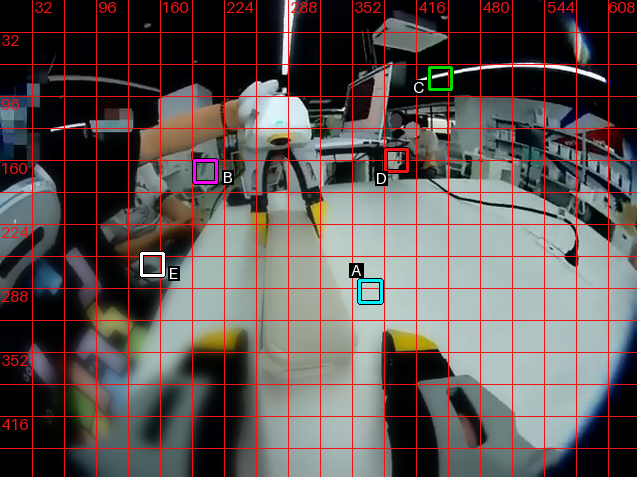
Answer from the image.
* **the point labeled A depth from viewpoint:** 0.19 m
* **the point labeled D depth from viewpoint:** 1.92 m
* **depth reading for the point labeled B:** 2.45 m
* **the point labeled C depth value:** 3.21 m
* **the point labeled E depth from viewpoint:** 0.48 m
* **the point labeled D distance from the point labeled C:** 3.92 m
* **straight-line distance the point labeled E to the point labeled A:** 0.61 m
